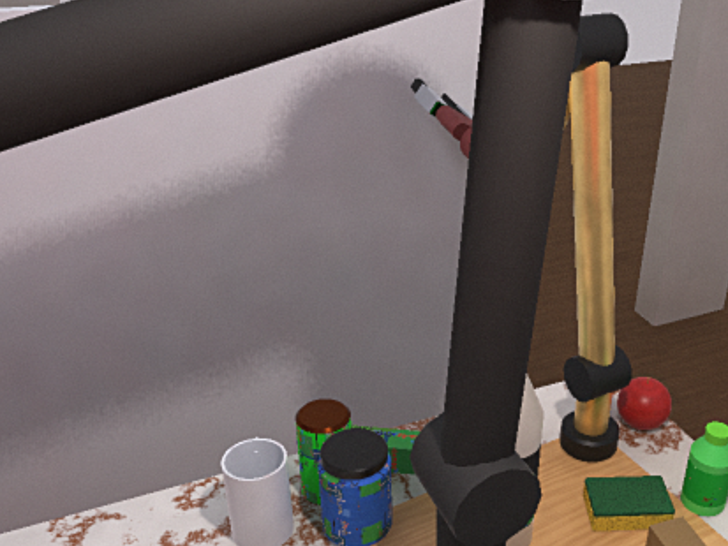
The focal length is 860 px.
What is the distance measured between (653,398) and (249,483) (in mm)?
549

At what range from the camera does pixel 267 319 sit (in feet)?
4.758

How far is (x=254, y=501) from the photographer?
977 mm

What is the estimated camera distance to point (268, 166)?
1.331 m

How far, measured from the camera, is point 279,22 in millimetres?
554

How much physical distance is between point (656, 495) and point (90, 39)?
812 mm

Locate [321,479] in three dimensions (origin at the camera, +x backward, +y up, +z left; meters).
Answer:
(-0.979, -0.234, 0.047)

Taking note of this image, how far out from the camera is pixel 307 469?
1.051 metres

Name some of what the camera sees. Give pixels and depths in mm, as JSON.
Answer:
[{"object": "bottle", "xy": [709, 471], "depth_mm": 984}, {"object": "jar", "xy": [355, 488], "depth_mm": 956}]

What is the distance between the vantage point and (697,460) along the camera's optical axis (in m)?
0.993

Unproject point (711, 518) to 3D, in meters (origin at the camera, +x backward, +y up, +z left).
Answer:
(-1.016, -0.307, -0.431)

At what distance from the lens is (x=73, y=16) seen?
0.546m

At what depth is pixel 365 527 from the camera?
0.986 metres
